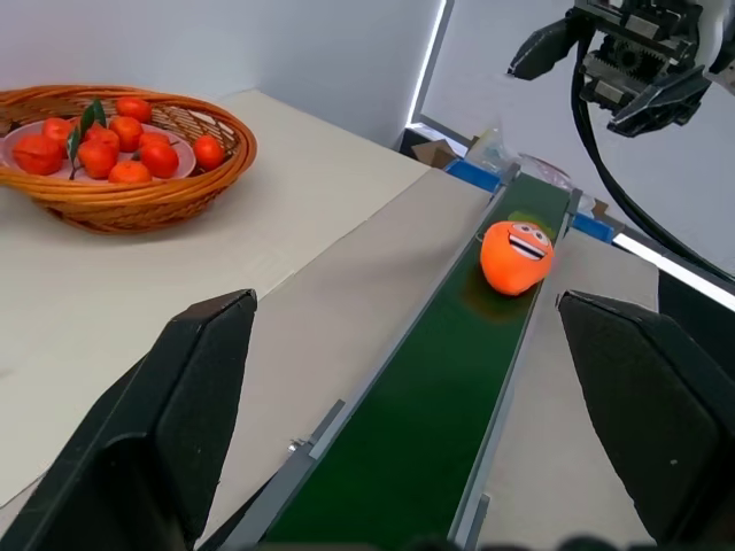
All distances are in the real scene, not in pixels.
As the crow flies, pixel x=13, y=118 to pixel x=494, y=365 is 0.506 m.
The scene depth at pixel x=13, y=118 is 0.440 m.
Of pixel x=262, y=499 and pixel x=485, y=386, the camera is farther from pixel x=485, y=386.
The camera is separated from pixel x=198, y=324 by 0.076 m.
